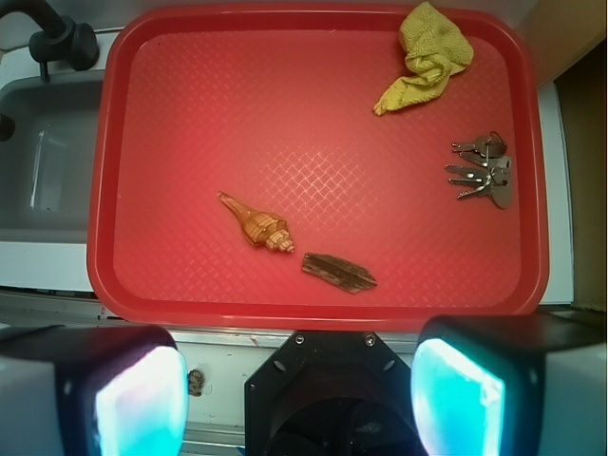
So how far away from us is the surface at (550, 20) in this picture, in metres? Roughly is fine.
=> About 0.24 metres from the camera.
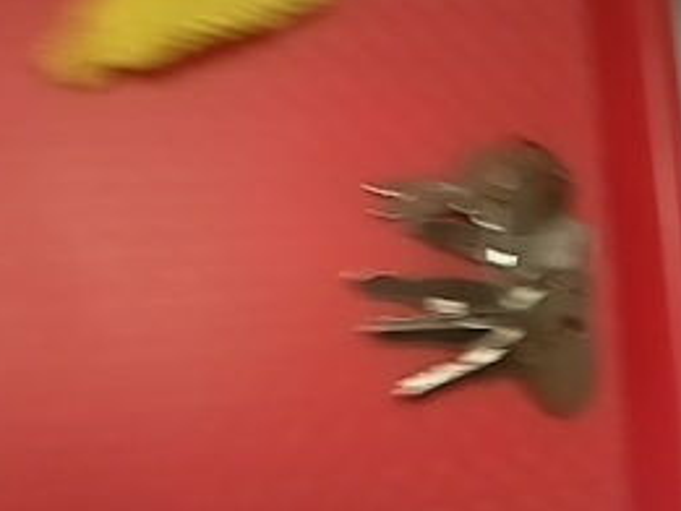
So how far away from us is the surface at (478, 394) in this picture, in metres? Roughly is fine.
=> About 0.22 metres from the camera.
